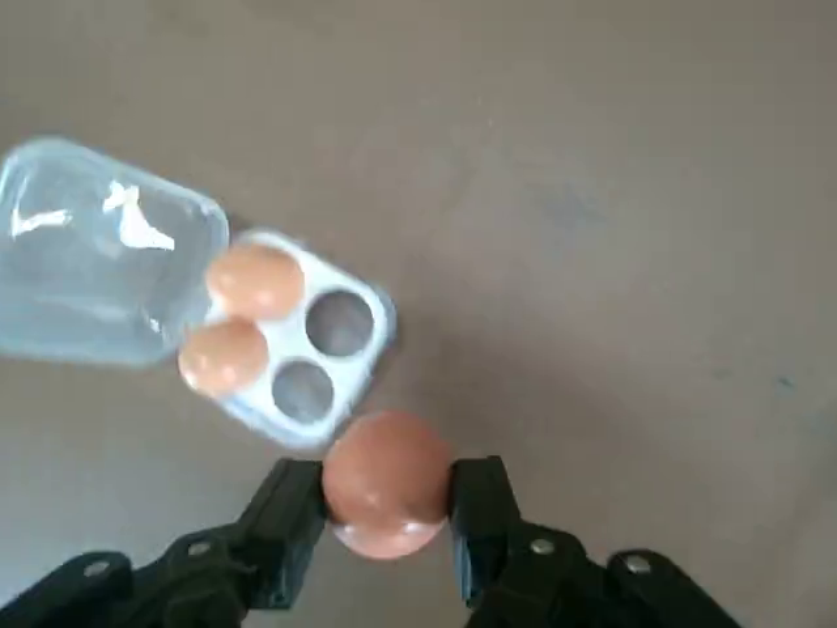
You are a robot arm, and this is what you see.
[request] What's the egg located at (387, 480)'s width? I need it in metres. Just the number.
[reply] 0.031
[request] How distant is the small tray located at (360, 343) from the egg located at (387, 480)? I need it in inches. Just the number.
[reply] 7.5
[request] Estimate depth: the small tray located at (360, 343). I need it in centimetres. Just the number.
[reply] 30.9
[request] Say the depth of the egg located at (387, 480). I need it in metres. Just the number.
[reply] 0.123
